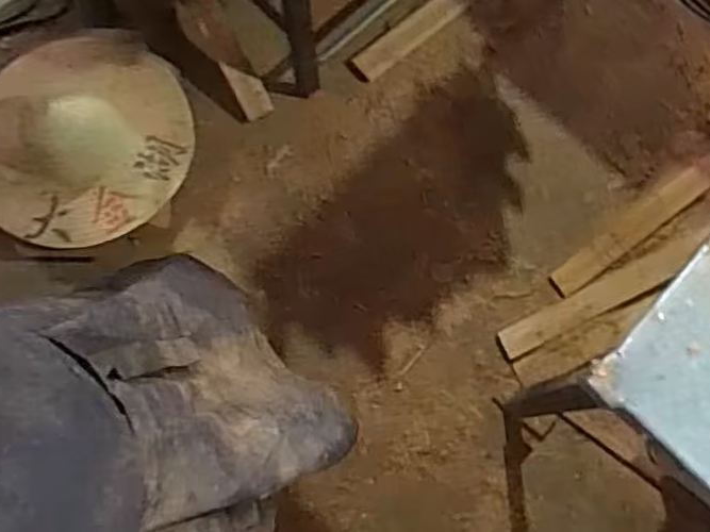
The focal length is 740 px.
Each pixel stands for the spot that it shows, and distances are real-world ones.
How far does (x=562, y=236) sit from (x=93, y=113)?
94.1 cm

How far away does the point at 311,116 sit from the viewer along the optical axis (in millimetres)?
1584

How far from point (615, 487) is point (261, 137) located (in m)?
0.994

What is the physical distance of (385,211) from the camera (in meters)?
1.557

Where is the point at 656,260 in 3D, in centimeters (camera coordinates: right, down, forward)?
(61.3, -1.2, 148.4)

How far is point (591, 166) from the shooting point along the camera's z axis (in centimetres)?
155.9

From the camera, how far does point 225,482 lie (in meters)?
0.692

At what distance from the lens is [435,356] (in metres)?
1.474

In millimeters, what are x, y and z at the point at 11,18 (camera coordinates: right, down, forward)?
(-730, -527, 1630)

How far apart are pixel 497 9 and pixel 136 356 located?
1225 mm

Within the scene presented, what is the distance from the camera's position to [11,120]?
149.2cm

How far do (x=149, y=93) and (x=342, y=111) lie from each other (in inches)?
15.26

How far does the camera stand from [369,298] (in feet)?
4.970

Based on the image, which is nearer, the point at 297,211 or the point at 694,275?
the point at 694,275

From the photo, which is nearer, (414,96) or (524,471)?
(524,471)

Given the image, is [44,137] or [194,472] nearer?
[194,472]

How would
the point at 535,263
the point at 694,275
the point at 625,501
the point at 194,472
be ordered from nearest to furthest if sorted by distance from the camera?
the point at 194,472
the point at 694,275
the point at 625,501
the point at 535,263

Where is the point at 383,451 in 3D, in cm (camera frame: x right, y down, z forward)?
(5.6, 35.7, 143.0)

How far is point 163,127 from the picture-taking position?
147.9cm

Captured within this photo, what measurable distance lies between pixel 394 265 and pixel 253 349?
57.9cm

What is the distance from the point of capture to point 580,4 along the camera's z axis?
1645mm

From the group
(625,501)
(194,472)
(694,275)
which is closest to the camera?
(194,472)

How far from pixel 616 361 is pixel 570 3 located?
109.0cm
